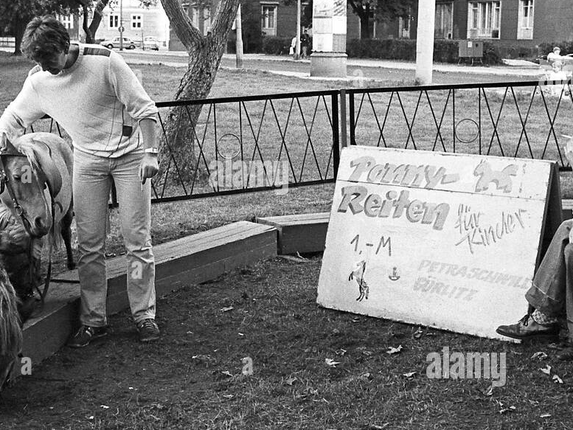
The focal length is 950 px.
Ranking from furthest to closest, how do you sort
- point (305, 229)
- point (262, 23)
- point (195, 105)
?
1. point (262, 23)
2. point (195, 105)
3. point (305, 229)

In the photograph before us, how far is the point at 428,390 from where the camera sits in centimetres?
531

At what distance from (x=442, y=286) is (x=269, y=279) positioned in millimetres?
1718

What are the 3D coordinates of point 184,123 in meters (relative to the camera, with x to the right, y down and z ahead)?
(-1.11, -1.00, 10.31)

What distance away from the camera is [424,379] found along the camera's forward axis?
5.51 metres

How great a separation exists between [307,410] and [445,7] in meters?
54.8

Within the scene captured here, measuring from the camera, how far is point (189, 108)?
994cm

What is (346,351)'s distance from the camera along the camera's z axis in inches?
236

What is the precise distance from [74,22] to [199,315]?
51374mm

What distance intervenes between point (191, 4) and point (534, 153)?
37737 mm

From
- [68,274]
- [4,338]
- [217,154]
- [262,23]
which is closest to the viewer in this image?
[4,338]

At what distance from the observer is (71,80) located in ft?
18.9

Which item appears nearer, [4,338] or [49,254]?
[4,338]

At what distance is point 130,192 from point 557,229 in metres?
2.71

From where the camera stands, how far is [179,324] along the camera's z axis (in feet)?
21.5

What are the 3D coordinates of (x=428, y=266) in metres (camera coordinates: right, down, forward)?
(0.96, 0.35, 6.47)

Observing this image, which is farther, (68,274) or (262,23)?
(262,23)

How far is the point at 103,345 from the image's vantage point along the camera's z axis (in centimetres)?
615

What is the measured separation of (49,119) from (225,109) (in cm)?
612

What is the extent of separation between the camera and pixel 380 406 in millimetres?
5109

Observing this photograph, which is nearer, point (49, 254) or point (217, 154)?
point (49, 254)

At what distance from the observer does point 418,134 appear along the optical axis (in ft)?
47.5

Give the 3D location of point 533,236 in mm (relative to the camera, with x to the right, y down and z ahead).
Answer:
(1571, 136, 6089)
